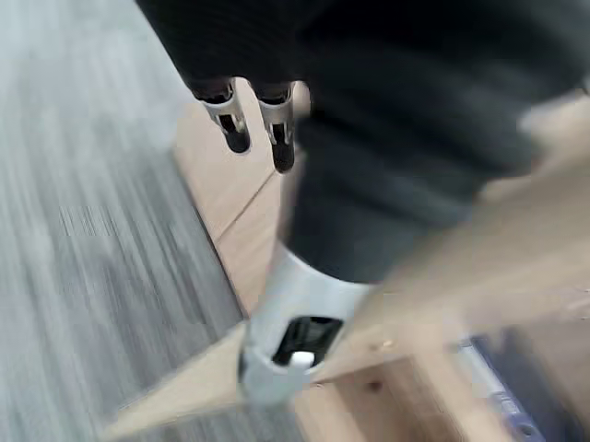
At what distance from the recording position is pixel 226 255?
744mm

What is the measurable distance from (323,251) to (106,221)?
793 mm

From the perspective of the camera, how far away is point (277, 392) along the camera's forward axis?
0.098 meters

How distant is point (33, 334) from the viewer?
52.1 cm

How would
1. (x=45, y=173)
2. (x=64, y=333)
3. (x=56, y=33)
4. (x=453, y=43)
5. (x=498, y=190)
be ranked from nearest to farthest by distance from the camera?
(x=453, y=43) < (x=498, y=190) < (x=64, y=333) < (x=45, y=173) < (x=56, y=33)

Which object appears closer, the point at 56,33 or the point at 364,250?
the point at 364,250

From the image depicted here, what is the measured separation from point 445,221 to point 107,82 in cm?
116.9

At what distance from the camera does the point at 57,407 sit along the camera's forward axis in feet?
1.604

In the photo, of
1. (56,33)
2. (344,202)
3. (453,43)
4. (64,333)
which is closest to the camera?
(453,43)

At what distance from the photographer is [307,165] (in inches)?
2.61

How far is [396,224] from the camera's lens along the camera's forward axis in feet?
0.213

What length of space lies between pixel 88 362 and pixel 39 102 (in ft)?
2.287

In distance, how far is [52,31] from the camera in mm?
890

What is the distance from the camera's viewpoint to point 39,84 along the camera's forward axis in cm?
78.8

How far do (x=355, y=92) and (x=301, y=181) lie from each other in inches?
0.99

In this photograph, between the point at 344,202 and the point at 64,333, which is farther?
the point at 64,333

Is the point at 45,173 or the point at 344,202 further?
the point at 45,173

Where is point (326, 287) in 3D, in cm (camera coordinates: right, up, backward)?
(0.7, -1.4, -7.9)

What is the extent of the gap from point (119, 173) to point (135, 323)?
0.419 metres

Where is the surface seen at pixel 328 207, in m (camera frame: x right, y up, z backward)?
(0.006, 0.007, -0.065)

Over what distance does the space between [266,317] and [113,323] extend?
659 millimetres

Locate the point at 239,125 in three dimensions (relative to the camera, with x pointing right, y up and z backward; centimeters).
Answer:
(-3.8, 6.9, -17.8)

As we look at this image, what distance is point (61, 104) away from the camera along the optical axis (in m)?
0.795
